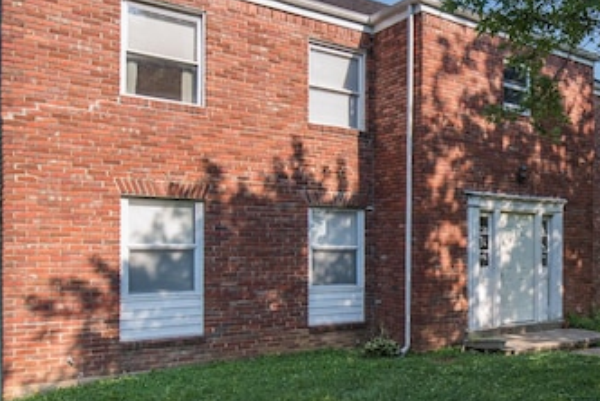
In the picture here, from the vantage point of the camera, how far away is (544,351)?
9040 millimetres

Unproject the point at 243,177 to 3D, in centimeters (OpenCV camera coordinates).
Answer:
(-83, -35, 919)

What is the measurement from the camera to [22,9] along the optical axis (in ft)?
25.9

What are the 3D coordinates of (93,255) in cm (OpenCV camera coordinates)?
(-269, 74, 819)

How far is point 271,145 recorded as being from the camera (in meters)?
9.44

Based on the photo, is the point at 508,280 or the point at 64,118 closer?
the point at 64,118

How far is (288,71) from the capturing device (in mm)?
9595

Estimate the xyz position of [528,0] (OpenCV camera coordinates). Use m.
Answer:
(2.46, -2.15, 6.00)

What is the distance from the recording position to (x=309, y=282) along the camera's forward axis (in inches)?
382

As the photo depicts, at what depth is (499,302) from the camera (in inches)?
405

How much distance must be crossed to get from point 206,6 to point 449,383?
6399mm

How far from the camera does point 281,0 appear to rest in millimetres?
9516

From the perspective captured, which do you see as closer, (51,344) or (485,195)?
(51,344)

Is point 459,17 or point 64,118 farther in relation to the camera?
point 459,17

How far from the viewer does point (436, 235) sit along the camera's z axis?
31.6ft

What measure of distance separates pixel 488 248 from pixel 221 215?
15.8 ft

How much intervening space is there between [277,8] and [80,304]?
5302 millimetres

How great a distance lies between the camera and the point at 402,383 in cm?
672

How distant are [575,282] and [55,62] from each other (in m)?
9.90

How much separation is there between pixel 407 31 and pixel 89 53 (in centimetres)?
487

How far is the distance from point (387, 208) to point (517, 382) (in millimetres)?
4162
